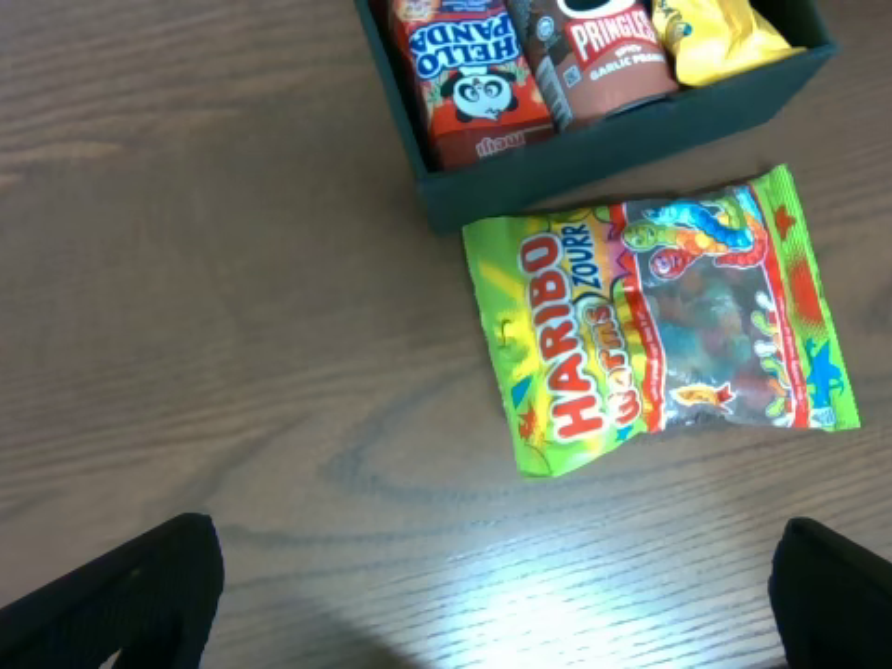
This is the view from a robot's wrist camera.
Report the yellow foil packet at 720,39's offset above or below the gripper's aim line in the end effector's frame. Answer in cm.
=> The gripper should go 7.3 cm up.
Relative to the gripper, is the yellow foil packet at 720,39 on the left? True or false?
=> false
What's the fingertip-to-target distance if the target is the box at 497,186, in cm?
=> My estimate: 22.7 cm.
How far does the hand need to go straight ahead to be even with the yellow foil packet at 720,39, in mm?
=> 236 mm or so.
